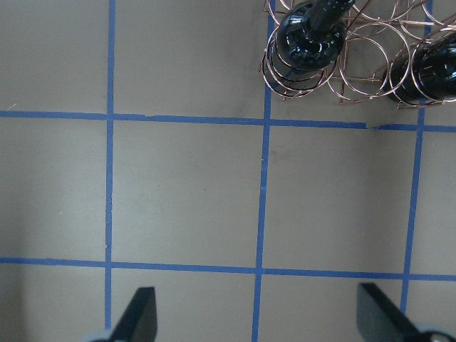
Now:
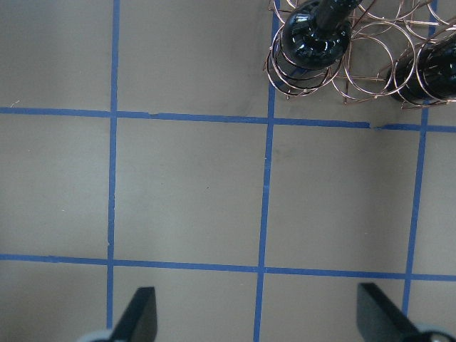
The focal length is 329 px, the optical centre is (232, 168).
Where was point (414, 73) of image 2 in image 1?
[409, 74]
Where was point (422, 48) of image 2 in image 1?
[417, 48]
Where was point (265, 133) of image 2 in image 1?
[262, 134]
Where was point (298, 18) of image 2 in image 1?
[292, 20]
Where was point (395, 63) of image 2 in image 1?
[391, 64]
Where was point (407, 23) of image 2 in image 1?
[402, 24]
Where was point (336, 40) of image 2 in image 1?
[330, 42]
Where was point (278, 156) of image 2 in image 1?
[275, 157]
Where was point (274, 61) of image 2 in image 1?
[269, 63]
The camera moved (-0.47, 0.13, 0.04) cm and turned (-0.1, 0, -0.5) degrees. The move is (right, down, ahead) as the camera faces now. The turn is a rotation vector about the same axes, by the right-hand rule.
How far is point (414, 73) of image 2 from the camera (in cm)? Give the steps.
Match in image 1: (409, 74)
Lens distortion: small
With the camera's turn undone = (409, 74) rotated by (0.1, 0, 0.5) degrees = (410, 75)
Disparity in x = 410 - 414 = -4 px, too small to triangulate
Estimated depth ≈ 40.2 cm
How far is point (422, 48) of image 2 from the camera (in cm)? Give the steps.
Match in image 1: (417, 48)
Lens distortion: small
With the camera's turn undone = (417, 48) rotated by (0.1, 0, 0.5) degrees = (418, 49)
Disparity in x = 418 - 422 = -4 px, too small to triangulate
Estimated depth ≈ 39.6 cm
